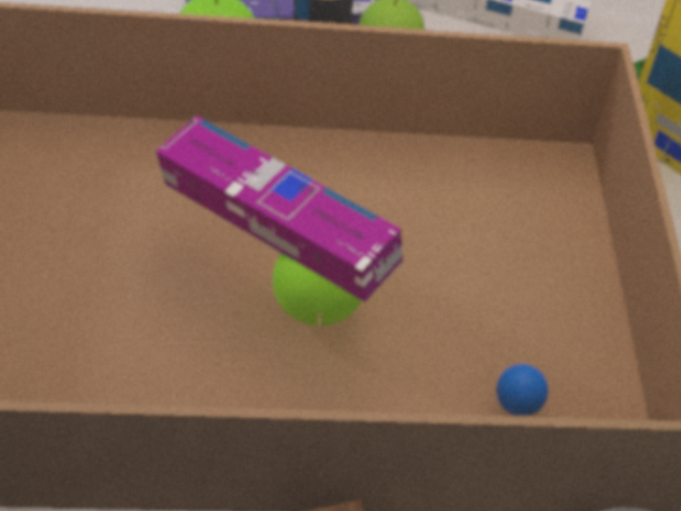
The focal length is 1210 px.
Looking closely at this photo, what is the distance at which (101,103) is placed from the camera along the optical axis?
3.605ft

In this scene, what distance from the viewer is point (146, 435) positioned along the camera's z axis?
787mm

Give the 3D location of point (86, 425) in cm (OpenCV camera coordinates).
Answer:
(-15.9, 10.7, 77.8)

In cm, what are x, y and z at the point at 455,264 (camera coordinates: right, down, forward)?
(9.7, 0.8, 102.3)

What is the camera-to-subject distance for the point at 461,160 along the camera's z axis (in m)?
1.11

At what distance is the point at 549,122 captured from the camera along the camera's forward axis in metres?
1.11

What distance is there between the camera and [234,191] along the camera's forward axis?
35.97 inches

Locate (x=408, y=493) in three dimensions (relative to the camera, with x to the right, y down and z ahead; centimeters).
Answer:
(4.8, 16.4, 84.5)

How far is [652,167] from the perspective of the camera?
94.9cm

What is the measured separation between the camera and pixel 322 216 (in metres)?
0.89

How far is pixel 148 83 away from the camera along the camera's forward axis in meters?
1.08

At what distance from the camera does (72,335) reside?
37.34 inches
